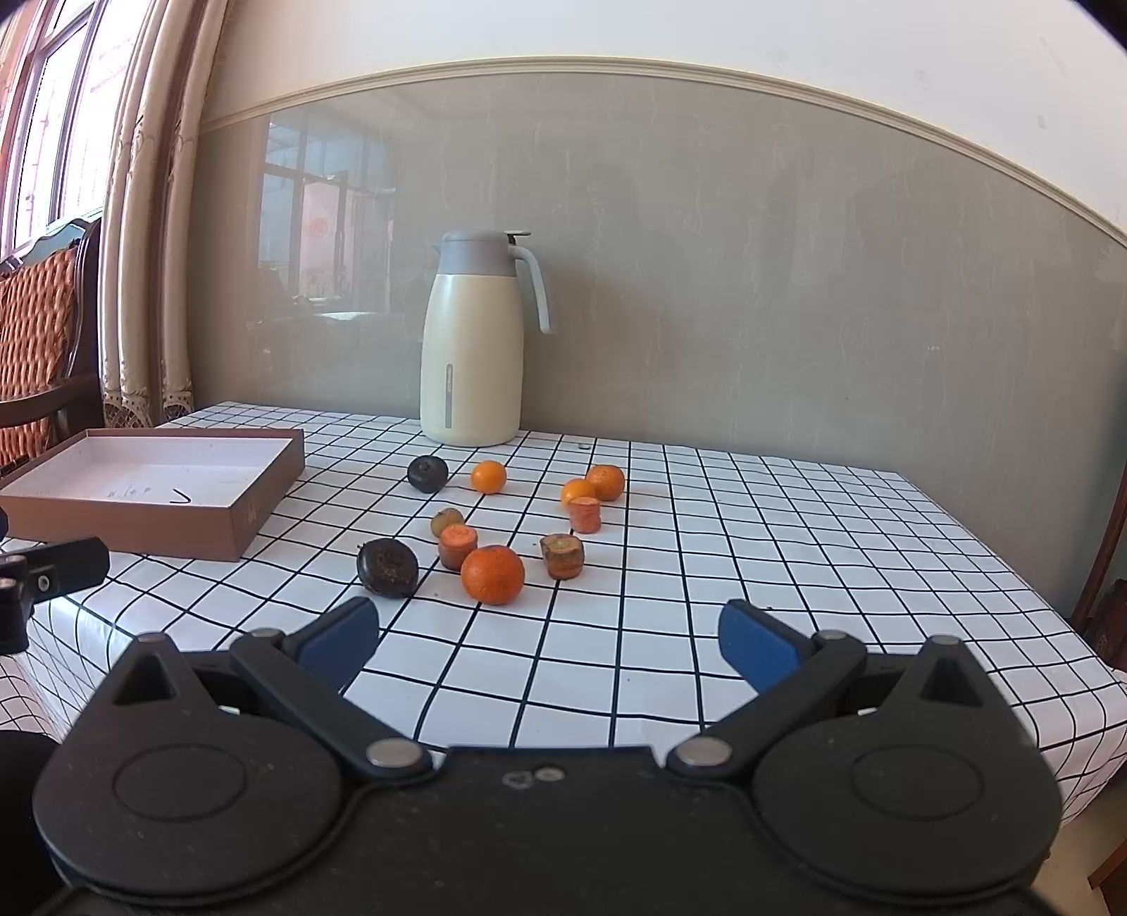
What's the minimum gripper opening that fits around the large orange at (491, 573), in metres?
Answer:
~0.042 m
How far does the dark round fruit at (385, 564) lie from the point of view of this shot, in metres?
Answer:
~0.334 m
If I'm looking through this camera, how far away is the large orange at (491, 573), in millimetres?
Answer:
~334 mm
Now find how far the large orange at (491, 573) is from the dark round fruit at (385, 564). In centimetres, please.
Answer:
~7.1 cm
